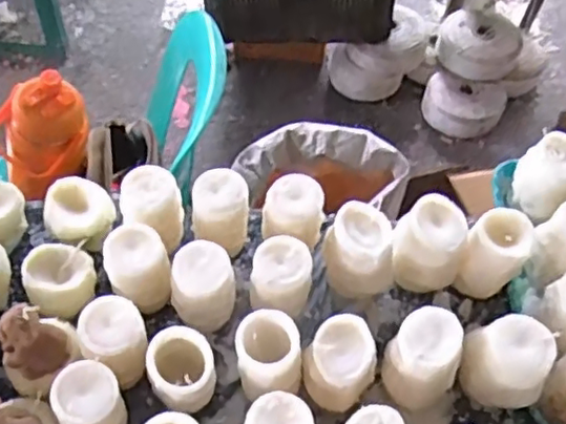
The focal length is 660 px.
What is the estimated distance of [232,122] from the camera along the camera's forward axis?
5.898 feet

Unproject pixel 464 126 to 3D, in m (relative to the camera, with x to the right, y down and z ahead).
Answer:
(0.462, -0.218, 1.709)

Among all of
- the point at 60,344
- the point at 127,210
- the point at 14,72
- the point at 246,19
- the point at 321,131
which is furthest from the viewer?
the point at 14,72

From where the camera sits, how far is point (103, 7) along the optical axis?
200.7 cm

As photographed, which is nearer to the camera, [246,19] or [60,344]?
[60,344]

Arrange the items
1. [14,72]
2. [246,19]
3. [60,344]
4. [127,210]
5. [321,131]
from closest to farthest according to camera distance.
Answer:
[60,344] < [127,210] < [321,131] < [246,19] < [14,72]

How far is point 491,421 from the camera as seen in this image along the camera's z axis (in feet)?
2.273

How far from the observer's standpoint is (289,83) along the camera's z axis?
185.7 centimetres

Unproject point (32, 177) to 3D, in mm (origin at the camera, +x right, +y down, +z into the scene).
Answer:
(-389, -53, 1006)

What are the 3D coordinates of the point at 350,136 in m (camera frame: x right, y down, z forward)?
(0.109, -0.122, 1.083)

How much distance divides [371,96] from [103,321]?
4.429 ft

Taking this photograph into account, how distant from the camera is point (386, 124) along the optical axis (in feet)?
5.924

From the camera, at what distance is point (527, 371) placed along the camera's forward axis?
0.623m

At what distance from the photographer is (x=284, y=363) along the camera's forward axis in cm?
61.3

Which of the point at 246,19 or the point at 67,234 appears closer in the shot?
the point at 67,234

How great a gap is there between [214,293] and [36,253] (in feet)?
0.638

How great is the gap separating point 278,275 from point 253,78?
1.295 metres

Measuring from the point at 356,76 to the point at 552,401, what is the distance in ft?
4.169

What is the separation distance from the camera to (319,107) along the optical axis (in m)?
1.821

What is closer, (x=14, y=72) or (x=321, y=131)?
(x=321, y=131)

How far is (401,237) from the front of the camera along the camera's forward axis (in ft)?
2.277

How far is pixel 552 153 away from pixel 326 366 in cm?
36.1

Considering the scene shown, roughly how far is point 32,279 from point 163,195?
159mm
